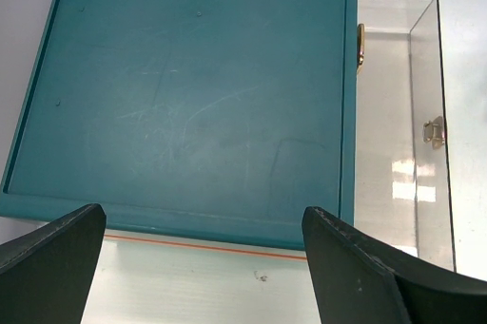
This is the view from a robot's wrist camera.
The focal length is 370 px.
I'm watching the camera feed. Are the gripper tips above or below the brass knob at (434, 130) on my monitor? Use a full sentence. In the 2D image, the gripper tips are below the brass knob at (434, 130).
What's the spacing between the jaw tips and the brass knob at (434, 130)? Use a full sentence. Measured from the fingertips, the brass knob at (434, 130) is 38 cm away.
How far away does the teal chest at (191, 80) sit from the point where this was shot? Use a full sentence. The distance from the camera to the teal chest at (191, 80) is 25 cm.
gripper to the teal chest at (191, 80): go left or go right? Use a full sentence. To center on the teal chest at (191, 80), the arm must translate left.
